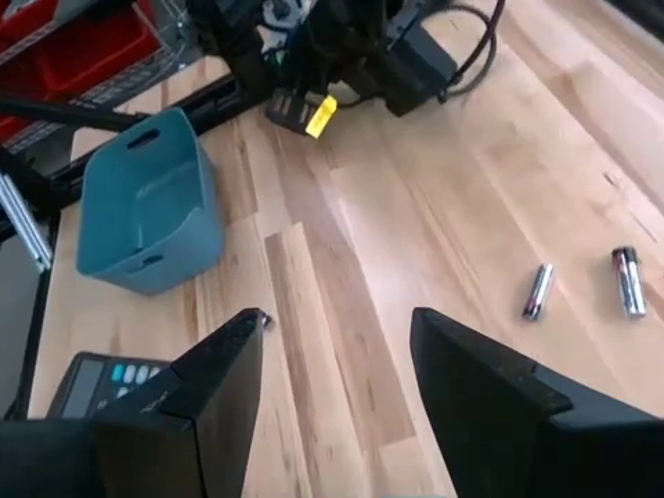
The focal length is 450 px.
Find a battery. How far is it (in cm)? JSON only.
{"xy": [625, 260], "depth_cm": 31.6}
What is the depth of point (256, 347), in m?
0.093
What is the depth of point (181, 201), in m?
0.566
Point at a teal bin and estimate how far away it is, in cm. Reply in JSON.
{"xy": [163, 163], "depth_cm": 58.7}
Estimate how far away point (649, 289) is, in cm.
30.8
